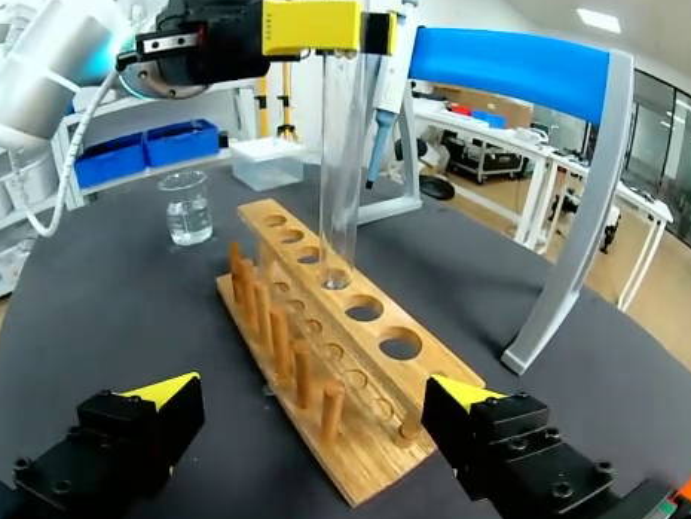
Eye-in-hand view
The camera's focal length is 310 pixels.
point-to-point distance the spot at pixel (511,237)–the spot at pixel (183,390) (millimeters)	2439
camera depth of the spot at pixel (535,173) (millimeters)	1486
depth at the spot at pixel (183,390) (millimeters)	95
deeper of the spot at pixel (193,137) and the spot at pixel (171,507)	spot at pixel (193,137)
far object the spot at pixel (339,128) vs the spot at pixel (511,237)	spot at pixel (511,237)
